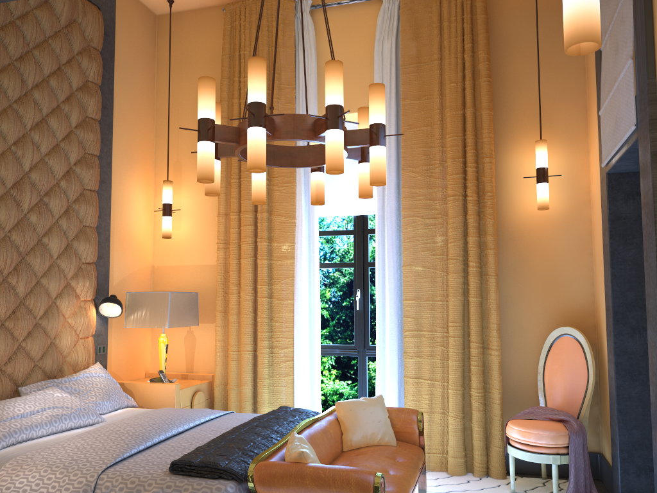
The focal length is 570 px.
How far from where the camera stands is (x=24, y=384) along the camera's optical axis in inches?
152

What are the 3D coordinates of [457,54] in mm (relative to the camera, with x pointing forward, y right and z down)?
(4602, 1046, -1651)

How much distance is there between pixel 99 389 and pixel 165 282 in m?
1.46

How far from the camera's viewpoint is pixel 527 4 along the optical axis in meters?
4.67

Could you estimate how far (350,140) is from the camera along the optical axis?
9.89 ft

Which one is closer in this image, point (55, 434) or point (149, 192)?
point (55, 434)

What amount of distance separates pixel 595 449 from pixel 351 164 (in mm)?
3075

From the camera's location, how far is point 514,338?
4.52 metres

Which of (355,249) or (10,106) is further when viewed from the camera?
(355,249)

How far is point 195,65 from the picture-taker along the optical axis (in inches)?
217

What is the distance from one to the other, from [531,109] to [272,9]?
2.45 meters

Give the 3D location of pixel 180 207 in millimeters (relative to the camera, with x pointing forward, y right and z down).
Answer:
(5443, -1415, -492)

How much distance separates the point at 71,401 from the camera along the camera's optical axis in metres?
3.72

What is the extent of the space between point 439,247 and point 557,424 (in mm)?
1568

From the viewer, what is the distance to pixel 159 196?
5515mm

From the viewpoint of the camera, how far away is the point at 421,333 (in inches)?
181

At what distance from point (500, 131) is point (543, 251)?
104 centimetres

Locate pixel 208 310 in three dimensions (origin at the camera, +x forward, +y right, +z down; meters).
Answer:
(5.28, -1.11, 0.48)

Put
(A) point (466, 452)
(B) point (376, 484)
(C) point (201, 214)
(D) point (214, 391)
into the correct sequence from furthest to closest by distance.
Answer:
(C) point (201, 214), (D) point (214, 391), (A) point (466, 452), (B) point (376, 484)

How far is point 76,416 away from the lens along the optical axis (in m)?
3.60

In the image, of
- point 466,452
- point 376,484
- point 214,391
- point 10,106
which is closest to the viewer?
point 376,484

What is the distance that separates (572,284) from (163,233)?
3.52m

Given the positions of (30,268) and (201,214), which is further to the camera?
(201,214)
